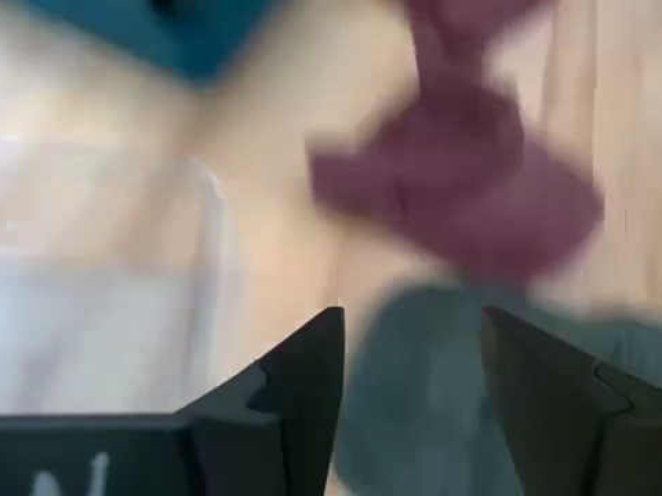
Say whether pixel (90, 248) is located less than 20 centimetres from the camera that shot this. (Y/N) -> N
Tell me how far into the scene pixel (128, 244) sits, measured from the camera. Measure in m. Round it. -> 0.30
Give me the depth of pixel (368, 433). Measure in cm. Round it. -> 24
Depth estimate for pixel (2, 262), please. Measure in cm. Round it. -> 29
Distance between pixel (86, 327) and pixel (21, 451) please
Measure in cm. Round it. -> 27
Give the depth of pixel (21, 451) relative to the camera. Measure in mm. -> 37
